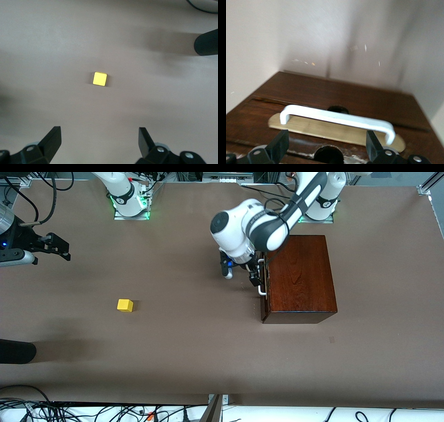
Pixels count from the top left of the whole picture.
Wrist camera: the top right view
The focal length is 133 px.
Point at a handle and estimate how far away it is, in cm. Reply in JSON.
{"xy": [338, 117], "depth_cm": 17.8}
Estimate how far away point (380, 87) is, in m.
0.321
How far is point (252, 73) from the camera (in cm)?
35.3
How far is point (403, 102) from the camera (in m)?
0.282
